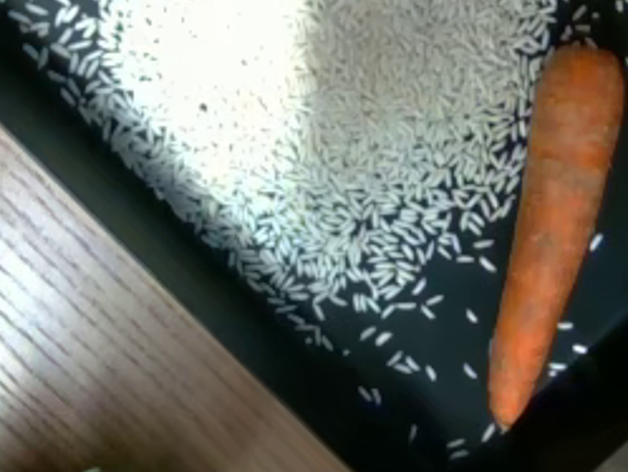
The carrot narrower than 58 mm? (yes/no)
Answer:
yes
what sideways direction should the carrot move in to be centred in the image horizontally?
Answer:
left
